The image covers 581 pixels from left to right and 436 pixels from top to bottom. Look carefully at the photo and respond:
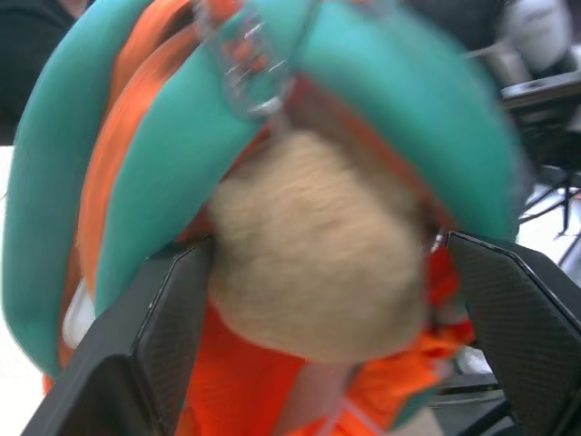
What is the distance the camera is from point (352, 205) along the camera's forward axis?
0.296ft

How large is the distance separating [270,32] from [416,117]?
0.040 m

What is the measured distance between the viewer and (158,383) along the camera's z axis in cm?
6.2

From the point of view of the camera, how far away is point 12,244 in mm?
101

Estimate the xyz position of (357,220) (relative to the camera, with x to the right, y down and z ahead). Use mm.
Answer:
(17, 0, 90)

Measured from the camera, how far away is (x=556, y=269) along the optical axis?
0.072m

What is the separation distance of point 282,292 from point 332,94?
0.049 m

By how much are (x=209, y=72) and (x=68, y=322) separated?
3.40 inches

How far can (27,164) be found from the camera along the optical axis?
0.095 metres

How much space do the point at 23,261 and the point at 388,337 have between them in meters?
0.104

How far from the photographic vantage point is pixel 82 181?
3.85 inches

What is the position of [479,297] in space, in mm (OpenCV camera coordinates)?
(44, 18, 82)

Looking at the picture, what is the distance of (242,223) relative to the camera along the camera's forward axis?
8.8 centimetres

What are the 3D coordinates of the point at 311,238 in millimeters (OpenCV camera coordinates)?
(5, 5, 90)

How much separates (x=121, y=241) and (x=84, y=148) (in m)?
0.035

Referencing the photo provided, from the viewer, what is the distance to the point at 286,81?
8.3cm

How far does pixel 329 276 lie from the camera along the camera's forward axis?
9.0 centimetres

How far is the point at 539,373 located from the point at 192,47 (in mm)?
103
